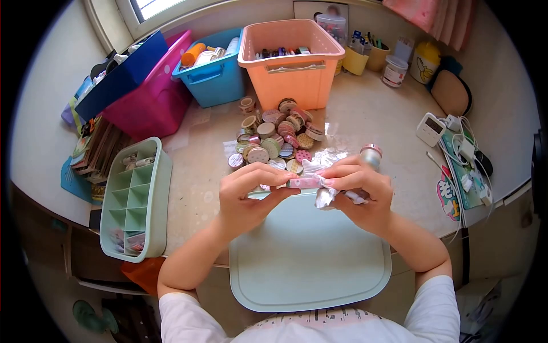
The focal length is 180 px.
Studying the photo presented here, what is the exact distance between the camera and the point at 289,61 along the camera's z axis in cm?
28.1

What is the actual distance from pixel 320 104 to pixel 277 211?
0.285 meters

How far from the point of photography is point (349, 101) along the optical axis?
44.4 cm

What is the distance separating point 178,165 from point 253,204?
0.988 ft

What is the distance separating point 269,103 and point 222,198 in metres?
0.282

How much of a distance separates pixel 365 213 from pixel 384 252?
15.0cm

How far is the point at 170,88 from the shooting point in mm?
375

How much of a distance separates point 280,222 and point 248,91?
376mm

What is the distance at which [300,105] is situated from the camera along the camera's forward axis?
407 mm

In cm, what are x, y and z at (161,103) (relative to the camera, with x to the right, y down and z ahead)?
(-30.6, -18.3, 35.7)

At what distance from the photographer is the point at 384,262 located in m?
0.259

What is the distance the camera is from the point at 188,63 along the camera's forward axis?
36.8cm

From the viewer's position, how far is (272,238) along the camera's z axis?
0.297m

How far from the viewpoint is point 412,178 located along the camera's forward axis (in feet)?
1.091

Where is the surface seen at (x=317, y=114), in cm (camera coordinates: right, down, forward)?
(10.0, -15.4, 43.7)

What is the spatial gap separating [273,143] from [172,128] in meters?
0.329

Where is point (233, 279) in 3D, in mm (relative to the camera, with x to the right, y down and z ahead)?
(-86, 199, 278)

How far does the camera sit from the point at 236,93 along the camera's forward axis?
1.474 ft
